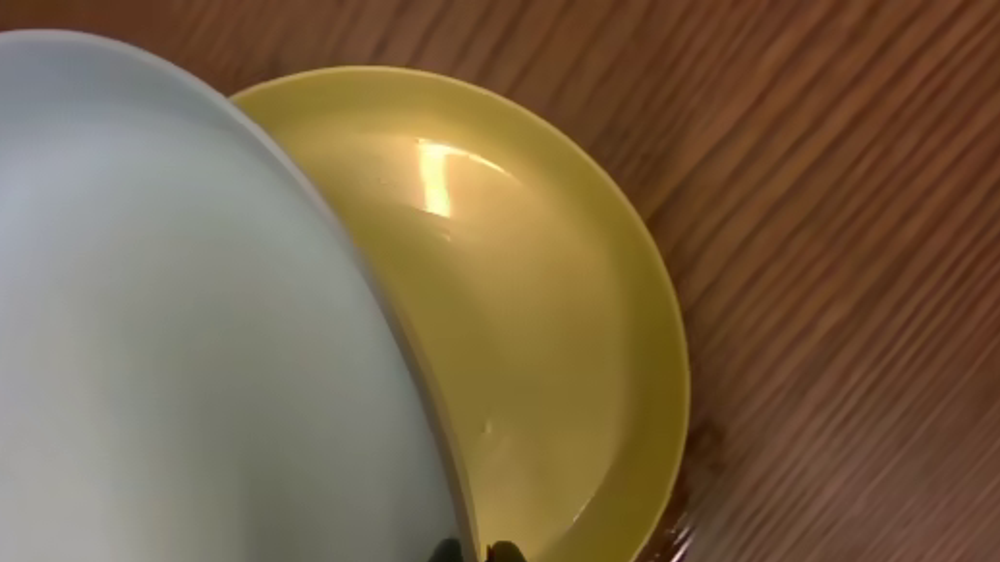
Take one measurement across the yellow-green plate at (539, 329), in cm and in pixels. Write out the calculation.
Physical size: about 16.3 cm
Edges: (387, 68), (647, 540)
Size in the image = sqrt((647 - 387)^2 + (540 - 68)^2) = 539 px
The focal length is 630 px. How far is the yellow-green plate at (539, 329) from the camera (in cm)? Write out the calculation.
Distance from the camera = focal length * physical size / size in the image = 630 * 16.3 / 539 = 19.1 cm
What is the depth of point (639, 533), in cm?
19.5
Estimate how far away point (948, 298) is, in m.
0.189
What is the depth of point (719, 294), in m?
0.192
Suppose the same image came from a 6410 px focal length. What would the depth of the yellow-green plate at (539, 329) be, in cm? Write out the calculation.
Distance from the camera = focal length * physical size / size in the image = 6410 * 16.3 / 539 = 193.8 cm
